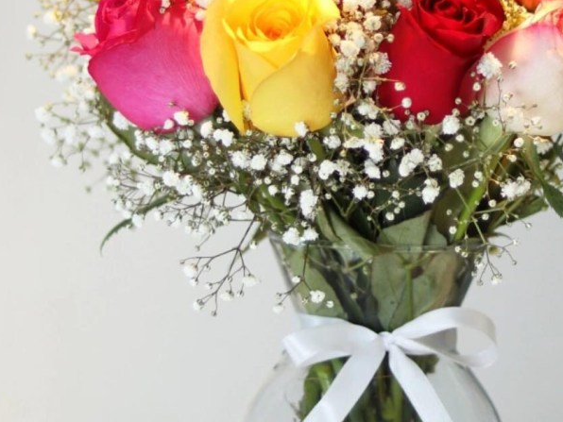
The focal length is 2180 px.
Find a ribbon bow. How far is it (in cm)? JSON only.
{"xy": [409, 380], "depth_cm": 101.8}
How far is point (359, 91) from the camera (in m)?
0.97
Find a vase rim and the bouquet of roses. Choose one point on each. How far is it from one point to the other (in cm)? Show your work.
Vase rim: pixel (382, 247), depth ≈ 101.5 cm
Bouquet of roses: pixel (367, 103), depth ≈ 96.5 cm
Offset in the image plane ≈ 6.5 cm
Depth offset = 101.5 − 96.5 = 5.0 cm
Total distance = √(offset in the image plane² + depth offset²) = √(6.5² + 5.0²) = 8.2 cm
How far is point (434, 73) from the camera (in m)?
0.97
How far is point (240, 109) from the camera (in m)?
0.96
